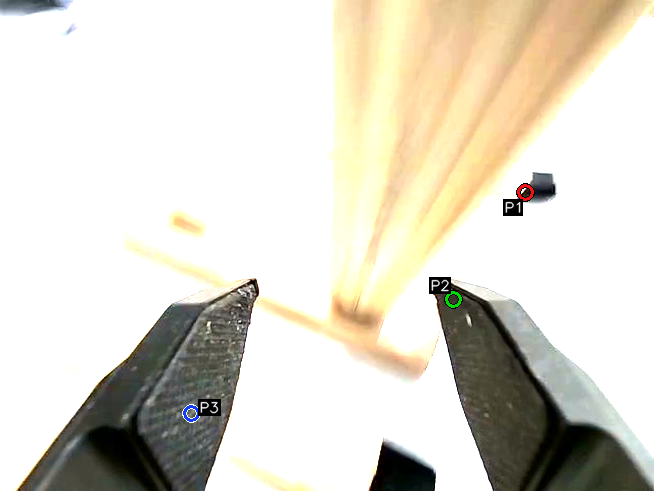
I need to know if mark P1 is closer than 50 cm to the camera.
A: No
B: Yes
B

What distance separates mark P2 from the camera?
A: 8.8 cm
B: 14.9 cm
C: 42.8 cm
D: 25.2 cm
A

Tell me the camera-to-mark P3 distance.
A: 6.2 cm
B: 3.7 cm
A

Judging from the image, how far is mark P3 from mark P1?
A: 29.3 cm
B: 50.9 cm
A

